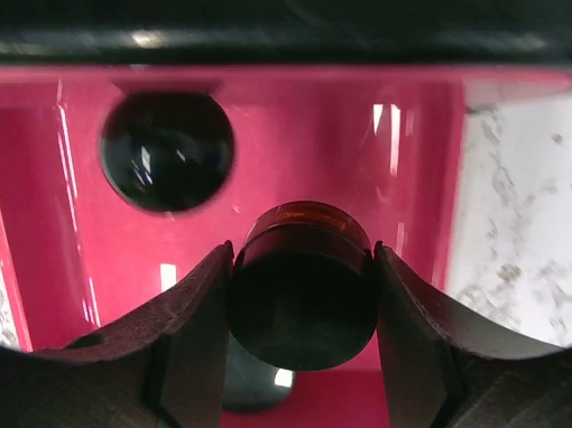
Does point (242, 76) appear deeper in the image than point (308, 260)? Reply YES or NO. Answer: NO.
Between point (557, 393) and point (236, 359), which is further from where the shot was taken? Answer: point (236, 359)
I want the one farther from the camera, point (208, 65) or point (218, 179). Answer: point (218, 179)
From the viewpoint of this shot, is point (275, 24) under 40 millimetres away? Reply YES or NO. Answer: NO.
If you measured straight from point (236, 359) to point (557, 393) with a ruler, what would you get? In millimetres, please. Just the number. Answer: 153
